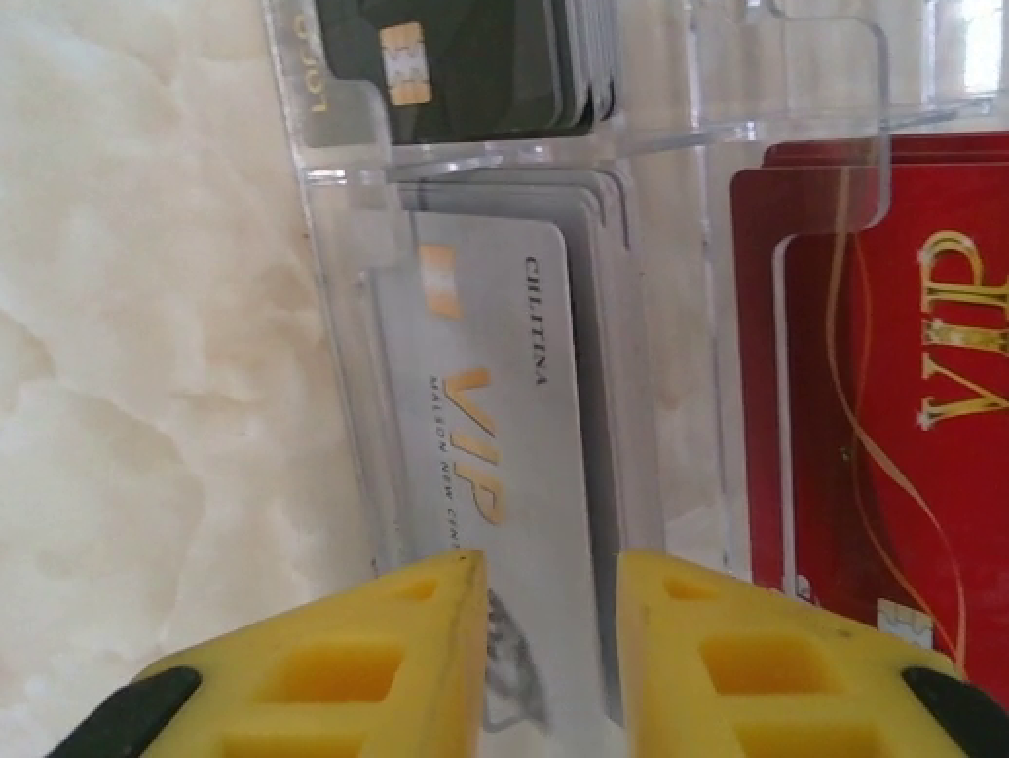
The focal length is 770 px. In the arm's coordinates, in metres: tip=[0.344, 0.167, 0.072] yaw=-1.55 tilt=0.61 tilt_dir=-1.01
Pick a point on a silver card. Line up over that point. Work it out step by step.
Silver card: at (491, 464)
Spot straight below the gripper: (425, 478)
Offset right in the picture ≈ 0.006 m
Offset up in the picture ≈ 0.005 m
Picture right, in the arm's axes = (cos(yaw), sin(yaw)) = (cos(-1.55), sin(-1.55)) = (0.021, -1.000)
Picture up, in the arm's axes = (-sin(yaw), cos(yaw)) = (1.000, 0.021)
Move = offset right * picture right + offset up * picture up = 0.006 * (0.021, -1.000) + 0.005 * (1.000, 0.021) = (0.005, -0.006) m
Target = tip + move = (0.344, 0.167) + (0.005, -0.006) = (0.349, 0.161) m
Length of the move = sqrt(0.005^2 + (-0.006)^2) = 0.008 m
Lined up already (within 0.02 m)? 0.008 < 0.02, so yes
